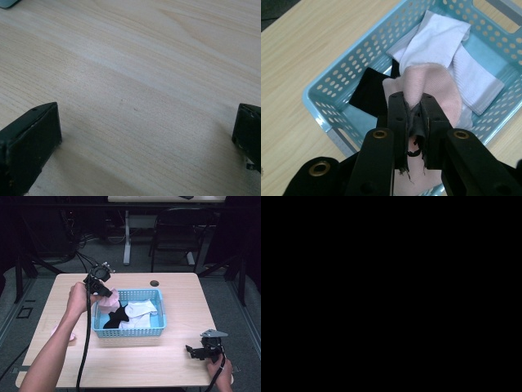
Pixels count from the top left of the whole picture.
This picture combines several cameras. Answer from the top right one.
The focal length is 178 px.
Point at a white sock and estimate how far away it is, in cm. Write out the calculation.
Position in the image: (444, 42)
Edge pixels: (414, 37), (451, 57)
Apparent size = √((451 - 414)² + (57 - 37)²) = 42 px
Physical size ≈ 7.2 cm
Depth = focal length × physical size / apparent size = 178 × 7.2 / 42 = 30.5 cm
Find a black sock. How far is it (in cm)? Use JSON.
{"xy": [370, 91], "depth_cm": 30.2}
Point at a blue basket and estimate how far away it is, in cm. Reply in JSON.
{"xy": [320, 109], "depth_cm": 23.6}
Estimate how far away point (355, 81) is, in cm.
31.1
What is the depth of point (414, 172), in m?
0.11
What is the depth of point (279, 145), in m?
0.31
